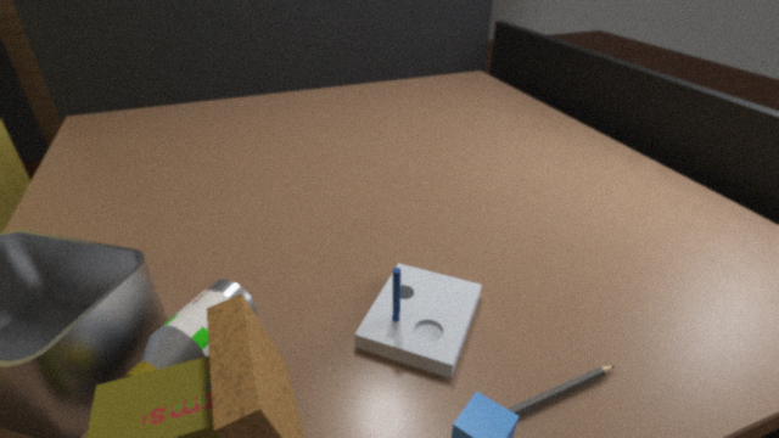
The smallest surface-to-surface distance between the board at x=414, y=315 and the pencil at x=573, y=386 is 4.4 cm.
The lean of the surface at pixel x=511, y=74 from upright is 0°.
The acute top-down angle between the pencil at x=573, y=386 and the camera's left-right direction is 25°.
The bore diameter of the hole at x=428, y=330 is 2.6 cm.
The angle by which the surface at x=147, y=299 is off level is 90°.
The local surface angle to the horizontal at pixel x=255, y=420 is 90°.
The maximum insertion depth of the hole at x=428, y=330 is 0.4 cm.
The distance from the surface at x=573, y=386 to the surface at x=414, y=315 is 13.9 cm.
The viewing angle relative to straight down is 57°.
